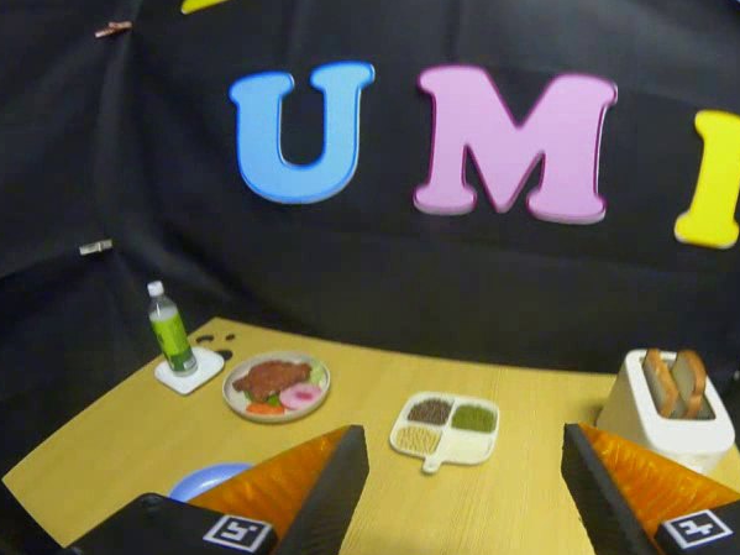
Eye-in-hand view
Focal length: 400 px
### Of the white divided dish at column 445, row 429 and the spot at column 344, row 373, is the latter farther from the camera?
yes

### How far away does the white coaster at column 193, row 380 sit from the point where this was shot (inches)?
30.5in

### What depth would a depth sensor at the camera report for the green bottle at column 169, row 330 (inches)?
29.6in

